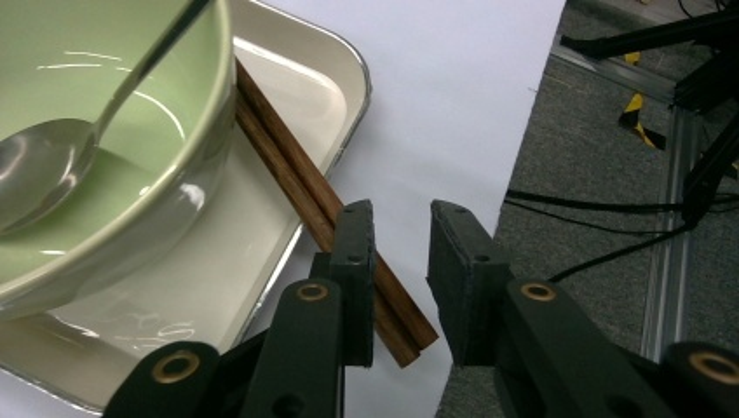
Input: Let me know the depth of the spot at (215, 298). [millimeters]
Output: 128
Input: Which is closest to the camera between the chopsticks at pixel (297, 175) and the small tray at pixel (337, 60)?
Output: chopsticks
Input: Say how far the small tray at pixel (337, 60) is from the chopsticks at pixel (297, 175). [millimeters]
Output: 60
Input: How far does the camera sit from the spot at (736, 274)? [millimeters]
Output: 866
